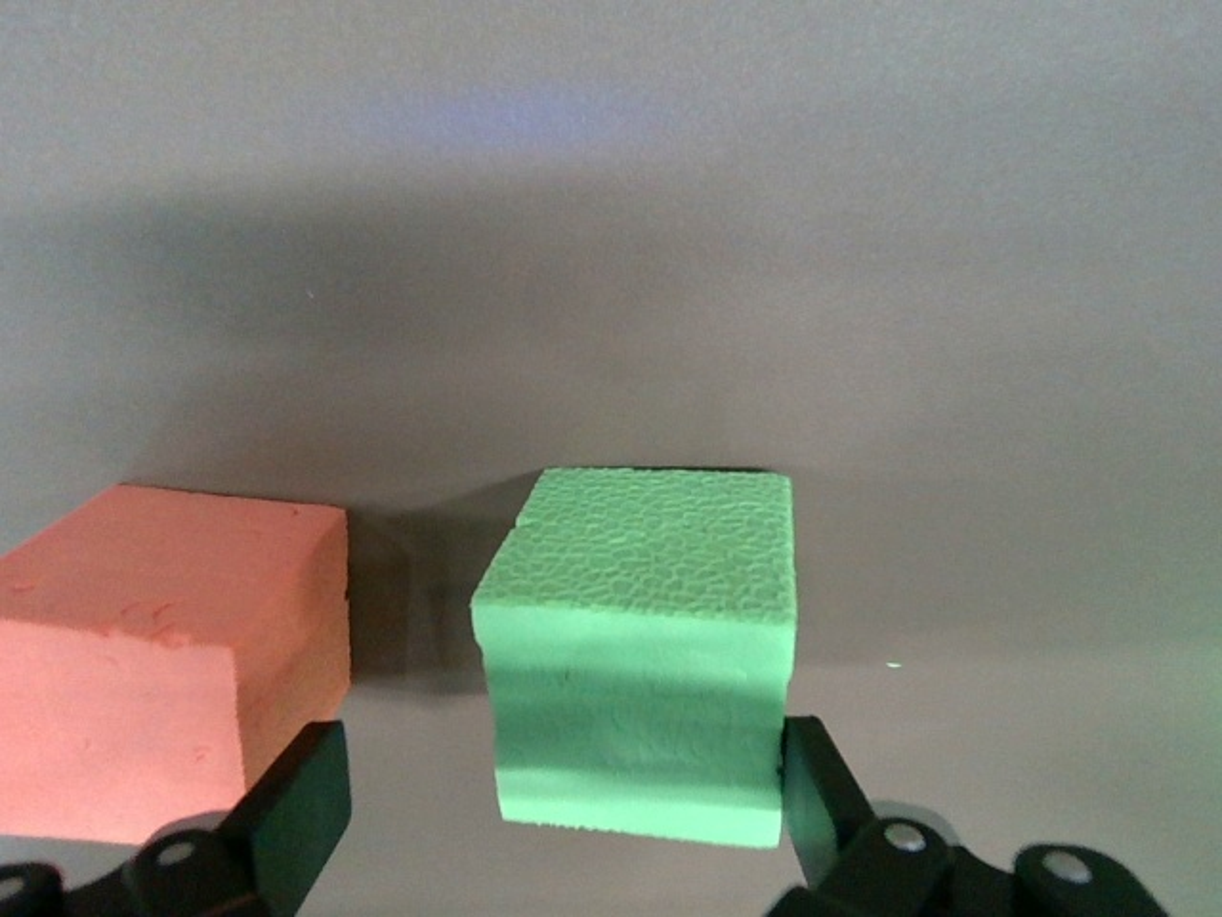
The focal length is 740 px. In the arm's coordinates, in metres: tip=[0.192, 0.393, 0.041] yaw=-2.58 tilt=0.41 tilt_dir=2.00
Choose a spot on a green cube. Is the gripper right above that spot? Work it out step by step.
Green cube: at (638, 652)
Going straight down, the gripper lands at: (566, 730)
Gap right in the picture ≈ 0.016 m
Gap up in the picture ≈ 0.036 m
Picture right, in the arm's axes = (cos(yaw), sin(yaw)) = (cos(-2.58), sin(-2.58)) = (-0.846, -0.533)
Picture up, in the arm's axes = (-sin(yaw), cos(yaw)) = (0.533, -0.846)
Move = gap right × picture right + gap up × picture up = 0.016 × (-0.846, -0.533) + 0.036 × (0.533, -0.846) = (0.006, -0.039) m
Goal = tip + move = (0.192, 0.393) + (0.006, -0.039) = (0.198, 0.354) m
Distance to move = √(0.006² + (-0.039)²) = 0.039 m
Lined up (within 0.02 m)? 0.039 ≥ 0.02, so no
